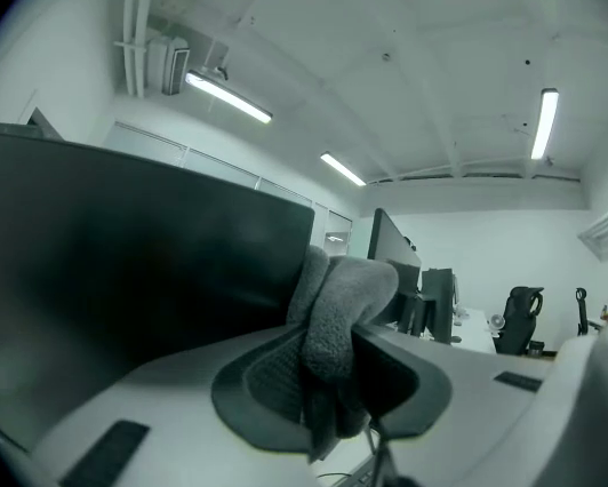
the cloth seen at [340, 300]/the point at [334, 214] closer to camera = cloth seen at [340, 300]
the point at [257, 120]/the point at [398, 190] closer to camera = point at [257, 120]
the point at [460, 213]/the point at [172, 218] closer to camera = point at [172, 218]
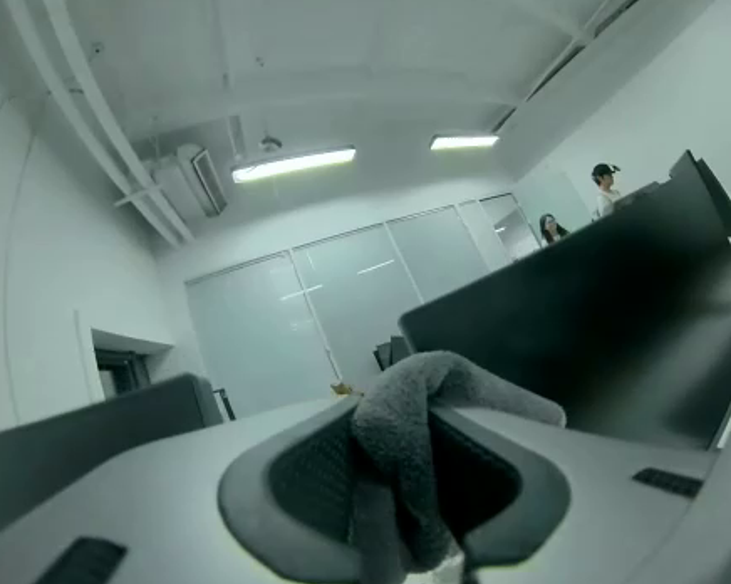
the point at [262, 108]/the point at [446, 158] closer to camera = point at [262, 108]
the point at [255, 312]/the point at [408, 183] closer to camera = point at [255, 312]
